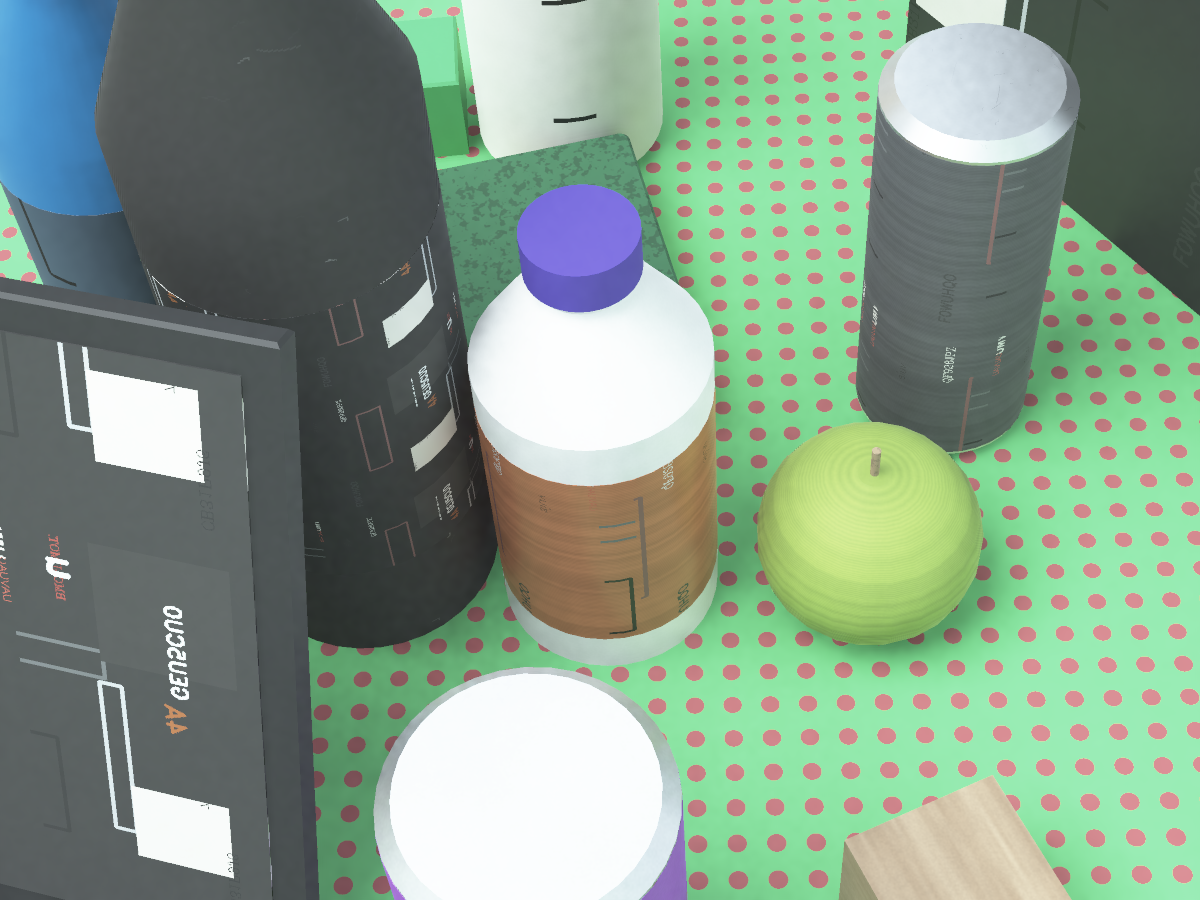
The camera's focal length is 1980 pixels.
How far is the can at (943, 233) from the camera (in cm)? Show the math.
True span ≈ 5.2 cm
Edge pixels: (868, 219), (1051, 253)
Span in pixels = √((1051 − 868)² + (253 − 219)²) = 186 px
Distance from the camera = focal length × true span ÷ span in pixels = 1980 × 5.2 ÷ 186 = 55.4 cm
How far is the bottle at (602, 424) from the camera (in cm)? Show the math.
True span ≈ 6.2 cm
Edge pixels: (478, 427), (715, 422)
Span in pixels = √((715 − 478)² + (427 − 422)²) = 237 px
Distance from the camera = focal length × true span ÷ span in pixels = 1980 × 6.2 ÷ 237 = 51.8 cm
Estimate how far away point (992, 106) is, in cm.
51.7
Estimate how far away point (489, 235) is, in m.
0.644
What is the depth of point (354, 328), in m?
0.475
